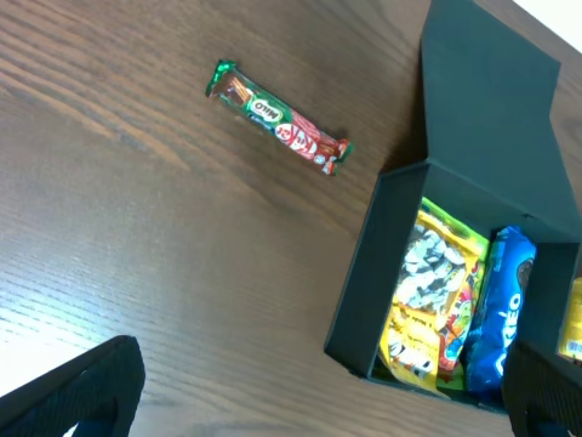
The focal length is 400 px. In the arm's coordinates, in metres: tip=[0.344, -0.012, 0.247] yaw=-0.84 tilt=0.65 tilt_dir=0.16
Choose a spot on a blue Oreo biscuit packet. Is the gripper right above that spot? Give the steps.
Blue Oreo biscuit packet: at (512, 255)
Where the gripper would land: (201, 279)
Gap right in the image ≈ 0.305 m
Gap up in the image ≈ 0.024 m
Image right, in the arm's axes = (cos(yaw), sin(yaw)) = (cos(-0.84), sin(-0.84)) = (0.667, -0.745)
Image up, in the arm's axes = (-sin(yaw), cos(yaw)) = (0.745, 0.667)
Move = gap right × image right + gap up × image up = 0.305 × (0.667, -0.745) + 0.024 × (0.745, 0.667) = (0.221, -0.211) m
Target = tip + move = (0.344, -0.012) + (0.221, -0.211) = (0.565, -0.223) m
Length of the move = √(0.221² + (-0.211)²) = 0.306 m
Lined up (within 0.02 m)? 0.306 ≥ 0.02, so no
